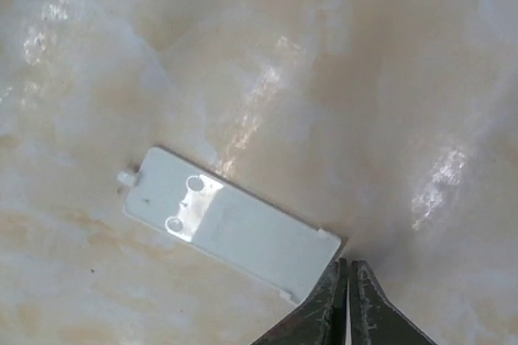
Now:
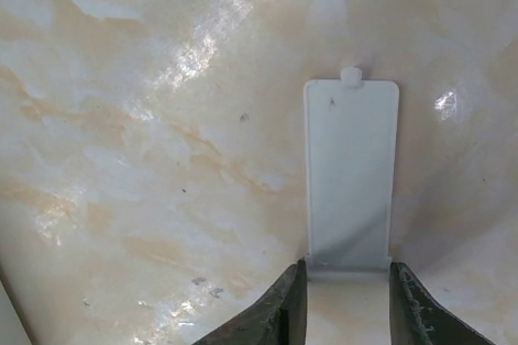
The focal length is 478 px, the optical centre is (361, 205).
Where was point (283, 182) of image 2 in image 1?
[173, 240]
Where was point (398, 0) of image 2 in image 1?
[208, 54]
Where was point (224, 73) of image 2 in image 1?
[91, 157]
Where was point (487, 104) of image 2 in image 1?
[321, 118]
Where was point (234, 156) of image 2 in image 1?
[124, 227]
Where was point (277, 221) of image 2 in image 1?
[182, 277]
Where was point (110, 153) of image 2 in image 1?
[21, 254]
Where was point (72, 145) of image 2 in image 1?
out of view
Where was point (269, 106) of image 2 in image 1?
[138, 174]
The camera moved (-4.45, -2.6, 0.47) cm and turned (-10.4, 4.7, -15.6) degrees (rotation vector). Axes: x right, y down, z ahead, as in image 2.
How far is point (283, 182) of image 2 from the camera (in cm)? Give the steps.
In image 1: (173, 240)
Lens distortion: small
Without the rotation = (173, 240) rotated by (10.4, -4.7, 15.6) degrees = (133, 93)
Disparity in x = 133 - 283 = -150 px
Pixels from centre = 133 - 361 = -228 px
Depth = (focal length * move right - pixels from centre * move ahead) / disparity = (478 * (-4.45) - (-228) * 0.47) / (-150) = (-2127.1 - (-107.16)) / (-150) = -2019.94 / (-150) = 13.5 cm
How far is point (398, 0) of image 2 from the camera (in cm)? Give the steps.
In image 1: (208, 54)
Lens distortion: small
Without the rotation = (208, 54) rotated by (10.4, -4.7, 15.6) degrees = (213, -101)
Disparity in x = 213 - 398 = -185 px
Pixels from centre = 213 - 361 = -148 px
Depth = (focal length * move right - pixels from centre * move ahead) / disparity = (478 * (-4.45) - (-148) * 0.47) / (-185) = (-2127.1 - (-69.56)) / (-185) = -2057.54 / (-185) = 11.1 cm
